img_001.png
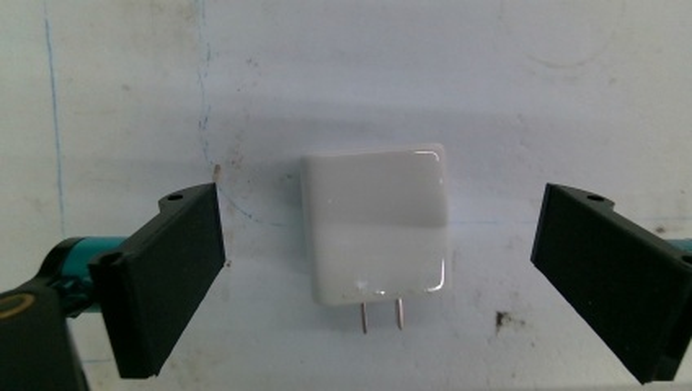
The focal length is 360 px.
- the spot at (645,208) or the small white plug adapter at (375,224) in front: small white plug adapter at (375,224)
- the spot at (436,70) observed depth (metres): 0.135
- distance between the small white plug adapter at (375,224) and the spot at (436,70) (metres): 0.067
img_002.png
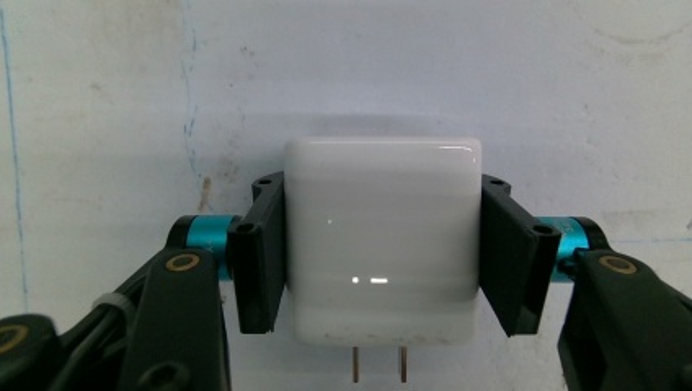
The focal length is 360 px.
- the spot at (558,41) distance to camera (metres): 0.107
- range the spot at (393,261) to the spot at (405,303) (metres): 0.010
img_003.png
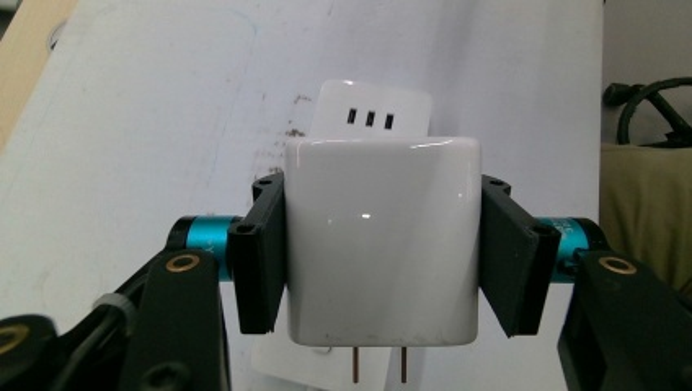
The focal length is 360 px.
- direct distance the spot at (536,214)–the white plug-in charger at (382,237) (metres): 0.226
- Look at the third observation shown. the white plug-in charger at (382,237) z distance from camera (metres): 0.077
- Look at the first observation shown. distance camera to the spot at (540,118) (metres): 0.139
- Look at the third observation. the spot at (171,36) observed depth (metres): 0.338
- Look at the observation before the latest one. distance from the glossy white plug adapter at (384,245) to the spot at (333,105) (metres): 0.052
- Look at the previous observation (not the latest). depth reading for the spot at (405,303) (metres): 0.075
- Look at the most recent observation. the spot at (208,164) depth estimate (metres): 0.296
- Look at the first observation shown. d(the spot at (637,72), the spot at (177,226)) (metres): 0.176
